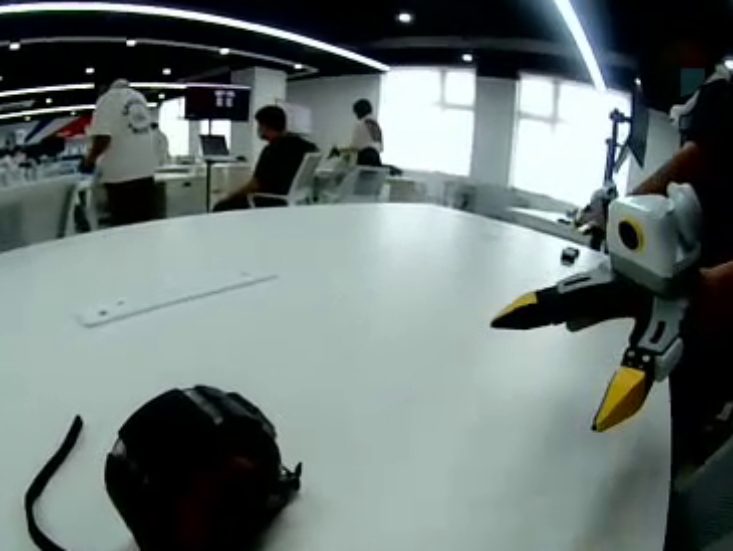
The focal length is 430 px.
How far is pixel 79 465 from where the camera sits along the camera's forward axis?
20.7 centimetres

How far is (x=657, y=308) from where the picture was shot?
0.896 feet

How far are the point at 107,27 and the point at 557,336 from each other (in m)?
5.851

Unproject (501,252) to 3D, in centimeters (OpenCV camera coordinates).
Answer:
(34.8, -6.9, 107.2)

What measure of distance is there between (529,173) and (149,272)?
222.70 inches

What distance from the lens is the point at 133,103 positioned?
2.418 metres

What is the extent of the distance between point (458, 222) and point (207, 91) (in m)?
2.954

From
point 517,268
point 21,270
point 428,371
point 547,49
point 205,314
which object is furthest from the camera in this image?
point 547,49

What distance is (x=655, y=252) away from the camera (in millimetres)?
261

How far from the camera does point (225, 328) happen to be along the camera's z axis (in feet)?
1.425

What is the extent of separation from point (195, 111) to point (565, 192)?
4.427m

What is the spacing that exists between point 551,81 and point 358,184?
3312mm

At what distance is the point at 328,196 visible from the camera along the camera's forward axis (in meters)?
4.204

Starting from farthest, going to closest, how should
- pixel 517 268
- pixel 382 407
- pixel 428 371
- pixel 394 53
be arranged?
pixel 394 53
pixel 517 268
pixel 428 371
pixel 382 407

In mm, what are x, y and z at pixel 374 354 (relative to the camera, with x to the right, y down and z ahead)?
(8, 78, 417)

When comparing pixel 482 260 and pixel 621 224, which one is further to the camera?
pixel 482 260

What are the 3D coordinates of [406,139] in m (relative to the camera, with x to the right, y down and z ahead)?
(0.669, -2.138, 6.474)

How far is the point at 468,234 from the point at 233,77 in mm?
6716

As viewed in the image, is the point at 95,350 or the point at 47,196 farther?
the point at 47,196

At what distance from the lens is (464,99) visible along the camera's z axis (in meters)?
5.851

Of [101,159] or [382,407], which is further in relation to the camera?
[101,159]

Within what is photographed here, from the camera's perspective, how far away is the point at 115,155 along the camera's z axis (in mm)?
2415

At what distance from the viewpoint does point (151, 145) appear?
2.582 m
